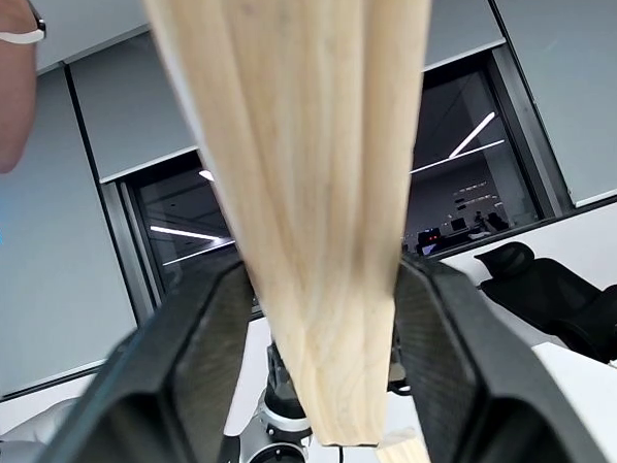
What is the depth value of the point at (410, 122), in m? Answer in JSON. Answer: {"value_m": 0.067}
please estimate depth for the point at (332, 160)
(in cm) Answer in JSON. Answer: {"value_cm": 6.9}
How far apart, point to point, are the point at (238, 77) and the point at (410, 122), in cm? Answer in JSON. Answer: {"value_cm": 3.6}
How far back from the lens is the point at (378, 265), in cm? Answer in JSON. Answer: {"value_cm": 8.2}
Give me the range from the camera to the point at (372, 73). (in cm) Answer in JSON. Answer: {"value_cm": 6.4}
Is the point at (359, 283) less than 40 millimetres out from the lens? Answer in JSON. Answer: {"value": false}
